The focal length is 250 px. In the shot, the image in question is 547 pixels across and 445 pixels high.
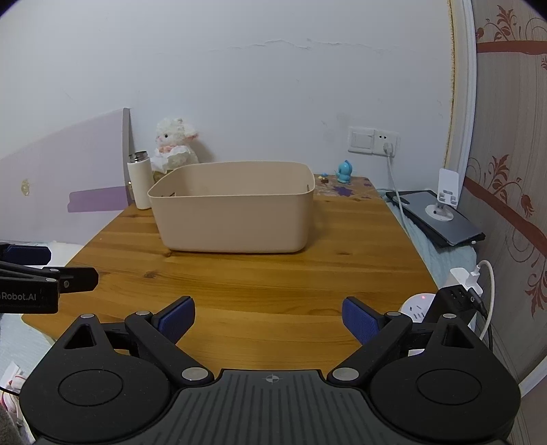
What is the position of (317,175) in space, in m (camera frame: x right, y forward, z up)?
(0.151, 0.836, 0.217)

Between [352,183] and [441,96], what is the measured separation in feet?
1.58

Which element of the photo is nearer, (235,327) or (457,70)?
(235,327)

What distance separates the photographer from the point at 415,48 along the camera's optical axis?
567mm

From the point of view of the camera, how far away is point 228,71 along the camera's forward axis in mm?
683

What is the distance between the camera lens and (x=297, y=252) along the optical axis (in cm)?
45.7

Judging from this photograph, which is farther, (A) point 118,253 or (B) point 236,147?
(B) point 236,147

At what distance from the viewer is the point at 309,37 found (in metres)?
0.60

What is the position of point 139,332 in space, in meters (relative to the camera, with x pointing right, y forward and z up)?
(-0.045, 0.073, -0.031)

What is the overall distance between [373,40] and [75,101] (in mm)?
1160

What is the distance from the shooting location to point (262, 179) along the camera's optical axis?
1.855 ft

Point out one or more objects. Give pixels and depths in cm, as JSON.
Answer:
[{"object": "lamb", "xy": [174, 144], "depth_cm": 72.1}, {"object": "white phone stand", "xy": [442, 216], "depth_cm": 64.9}, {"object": "small blue figurine", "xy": [344, 171], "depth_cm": 75.2}, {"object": "flask", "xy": [139, 181], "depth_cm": 59.2}]

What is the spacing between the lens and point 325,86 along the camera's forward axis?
0.69 meters

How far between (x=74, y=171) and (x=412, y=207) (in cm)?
127.2

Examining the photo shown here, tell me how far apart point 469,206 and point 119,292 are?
1033 mm

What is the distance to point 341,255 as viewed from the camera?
0.45m

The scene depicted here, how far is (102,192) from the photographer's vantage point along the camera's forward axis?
0.82 meters

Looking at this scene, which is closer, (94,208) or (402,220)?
(402,220)
